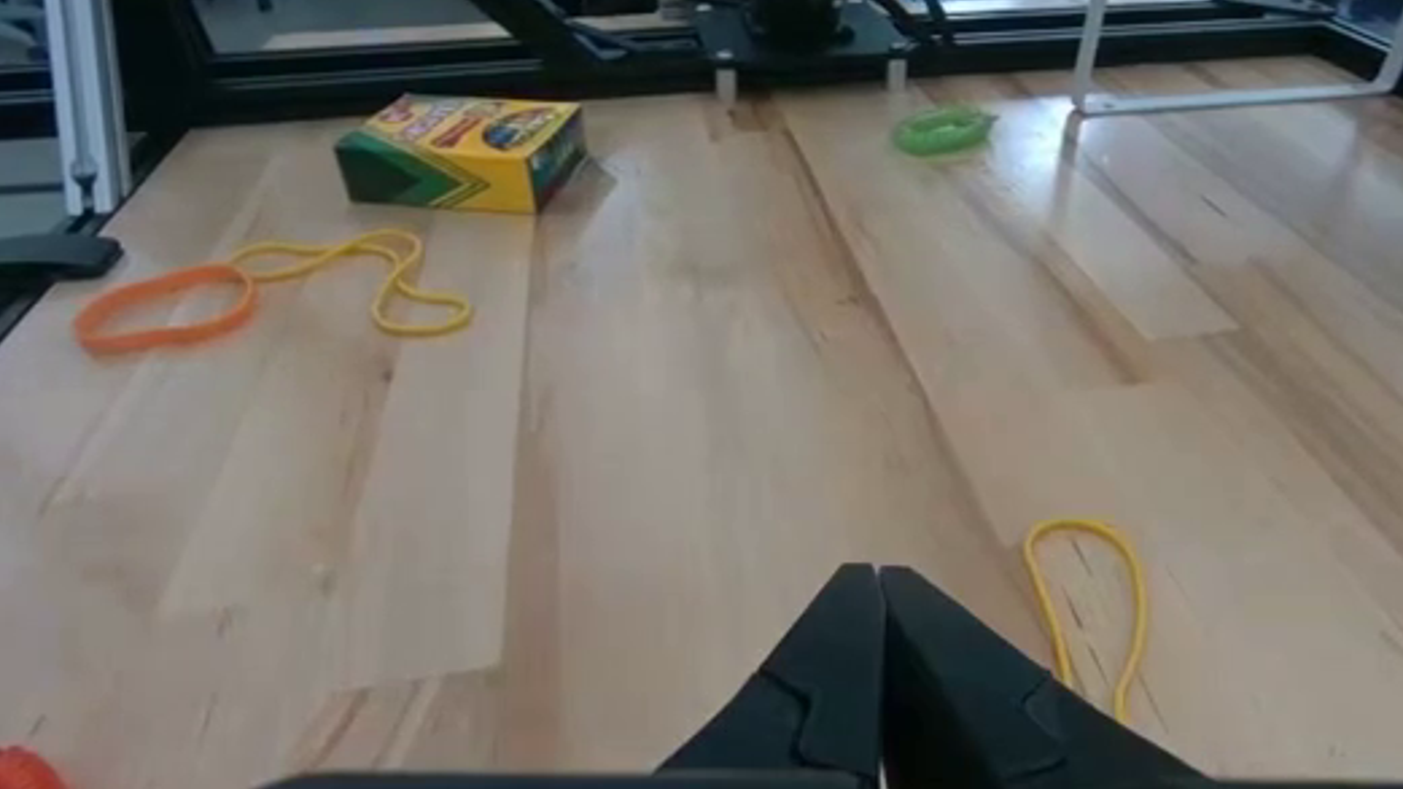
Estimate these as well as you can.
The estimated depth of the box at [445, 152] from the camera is 40 centimeters.
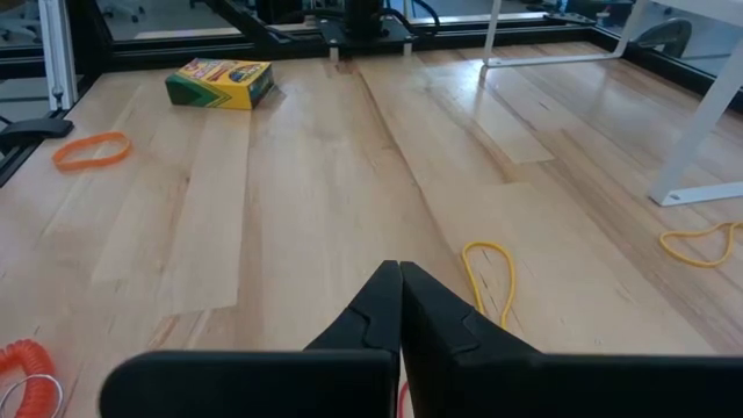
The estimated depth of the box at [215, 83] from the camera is 40 centimeters.
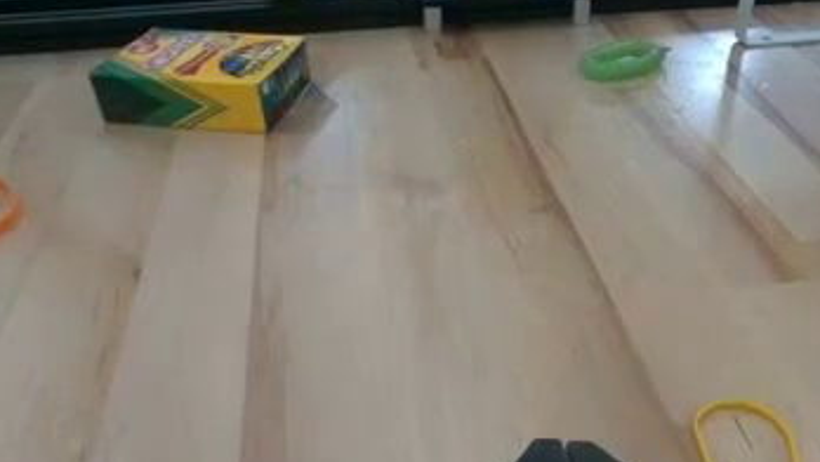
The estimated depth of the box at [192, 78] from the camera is 40 centimeters.
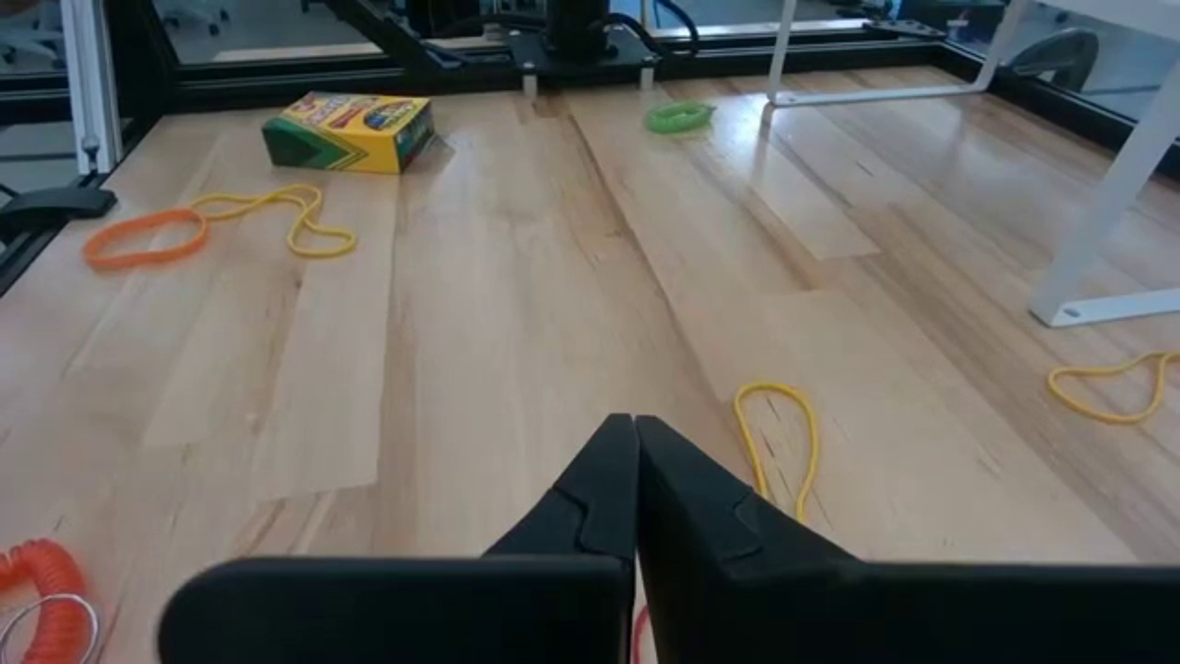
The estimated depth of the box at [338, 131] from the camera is 40 centimeters.
